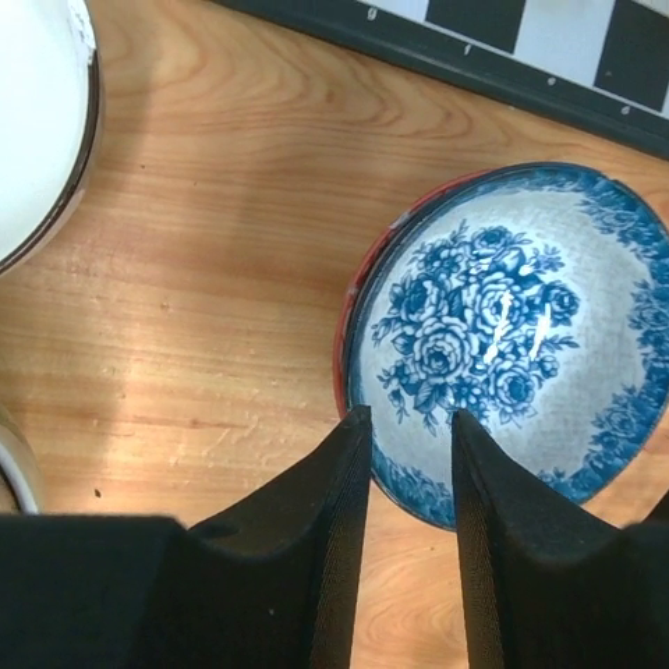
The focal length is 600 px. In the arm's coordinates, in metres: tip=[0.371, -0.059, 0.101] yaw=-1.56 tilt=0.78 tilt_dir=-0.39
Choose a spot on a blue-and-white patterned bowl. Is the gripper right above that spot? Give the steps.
Blue-and-white patterned bowl: pixel (514, 336)
Where the gripper would land: (326, 350)
Gap right in the picture ≈ 0.067 m
Gap up in the picture ≈ 0.006 m
Picture right, in the arm's axes = (cos(yaw), sin(yaw)) = (cos(-1.56), sin(-1.56)) = (0.011, -1.000)
Picture up, in the arm's axes = (-sin(yaw), cos(yaw)) = (1.000, 0.011)
Move = gap right * picture right + gap up * picture up = 0.067 * (0.011, -1.000) + 0.006 * (1.000, 0.011) = (0.007, -0.067) m
New position = tip + move = (0.371, -0.059) + (0.007, -0.067) = (0.378, -0.126) m
Distance to move = sqrt(0.007^2 + (-0.067)^2) = 0.067 m
Lined up (within 0.02 m)? 0.067 >= 0.02, so no
